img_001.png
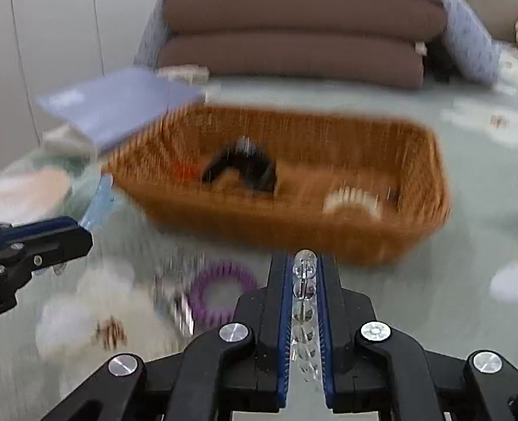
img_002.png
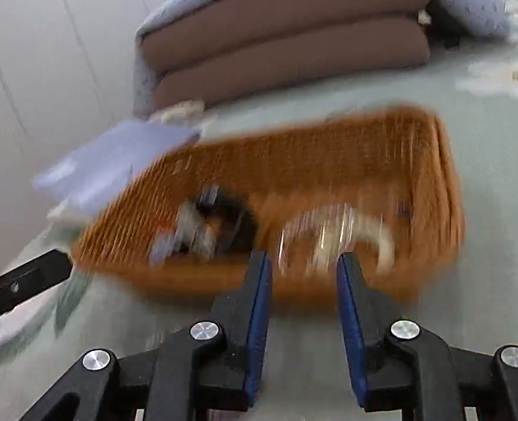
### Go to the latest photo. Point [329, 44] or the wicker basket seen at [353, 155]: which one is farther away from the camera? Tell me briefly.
It's point [329, 44].

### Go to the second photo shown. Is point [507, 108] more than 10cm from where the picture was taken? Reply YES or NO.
YES

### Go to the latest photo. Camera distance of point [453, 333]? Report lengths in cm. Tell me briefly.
Looks like 17.5cm.

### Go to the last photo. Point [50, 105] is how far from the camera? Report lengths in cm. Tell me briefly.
I'd estimate 118.2cm.

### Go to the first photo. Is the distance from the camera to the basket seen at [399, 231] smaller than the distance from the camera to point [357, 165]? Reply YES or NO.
YES

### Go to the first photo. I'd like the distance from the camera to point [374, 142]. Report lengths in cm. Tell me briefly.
Roughly 36.8cm from the viewpoint.

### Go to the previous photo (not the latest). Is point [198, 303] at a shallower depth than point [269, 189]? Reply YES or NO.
YES

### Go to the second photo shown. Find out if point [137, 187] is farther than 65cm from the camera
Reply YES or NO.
NO

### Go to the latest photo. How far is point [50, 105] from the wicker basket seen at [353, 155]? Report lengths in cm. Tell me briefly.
129.3cm or so.

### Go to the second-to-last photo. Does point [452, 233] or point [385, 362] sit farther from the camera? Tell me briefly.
Point [452, 233] is farther.

